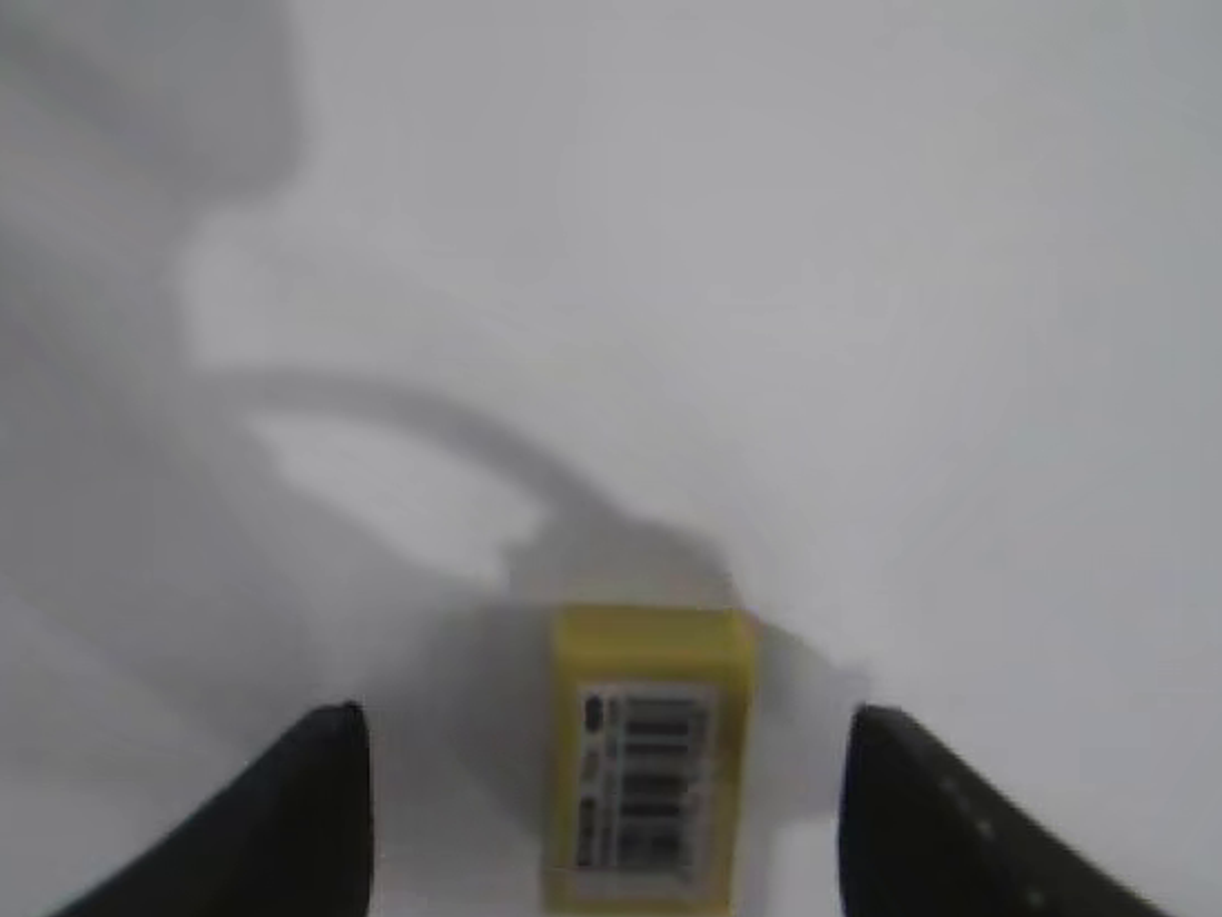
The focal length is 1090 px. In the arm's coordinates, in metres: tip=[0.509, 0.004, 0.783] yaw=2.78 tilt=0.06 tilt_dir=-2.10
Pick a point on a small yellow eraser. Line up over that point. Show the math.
Small yellow eraser: at (646, 764)
Where the gripper would land: (606, 815)
Gap right in the picture ~ 0.004 m
Gap up in the picture ~ 0.006 m
Picture right, in the arm's axes = (cos(yaw), sin(yaw)) = (cos(2.78), sin(2.78)) = (-0.935, 0.354)
Picture up, in the arm's axes = (-sin(yaw), cos(yaw)) = (-0.354, -0.935)
Move = gap right * picture right + gap up * picture up = 0.004 * (-0.935, 0.354) + 0.006 * (-0.354, -0.935) = (-0.006, -0.004) m
New position = tip + move = (0.509, 0.004) + (-0.006, -0.004) = (0.503, 0.000) m
Length of the move = sqrt((-0.006)**2 + (-0.004)**2) = 0.007 m
Lined up already (within 0.02 m)? 0.007 < 0.02, so yes
